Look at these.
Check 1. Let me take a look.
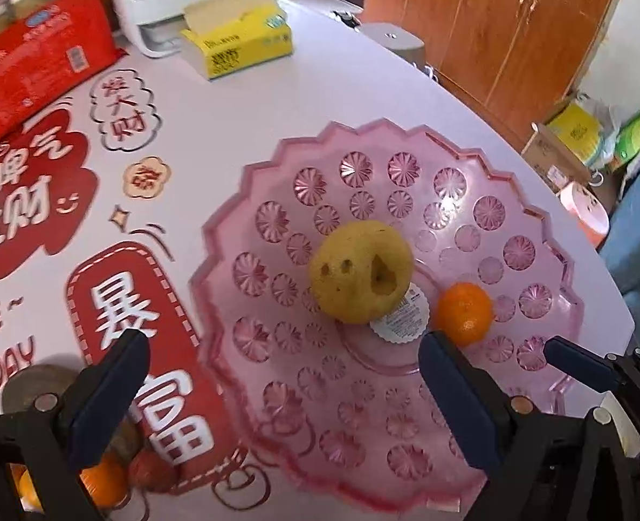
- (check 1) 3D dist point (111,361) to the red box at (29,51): 19.1 inches.
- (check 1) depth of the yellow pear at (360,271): 7.9 inches.
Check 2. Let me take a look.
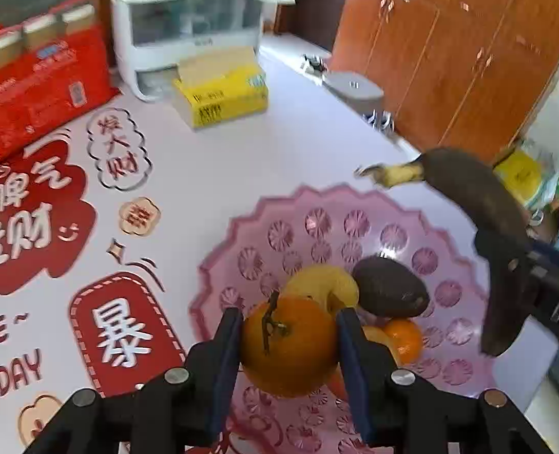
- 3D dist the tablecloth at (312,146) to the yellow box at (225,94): 6.1 inches.
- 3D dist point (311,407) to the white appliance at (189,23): 21.2 inches.
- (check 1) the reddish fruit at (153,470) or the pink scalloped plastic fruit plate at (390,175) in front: The reddish fruit.
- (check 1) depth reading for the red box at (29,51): 9.9 inches.
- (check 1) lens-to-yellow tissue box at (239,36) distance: 13.5 inches.
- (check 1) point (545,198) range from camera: 13.3 inches.
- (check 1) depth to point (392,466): 6.2 inches.
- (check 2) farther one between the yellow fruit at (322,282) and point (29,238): Point (29,238).
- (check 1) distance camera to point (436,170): 10.4 inches.
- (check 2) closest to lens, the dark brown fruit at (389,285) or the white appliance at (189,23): The dark brown fruit.
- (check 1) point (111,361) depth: 3.2 inches.
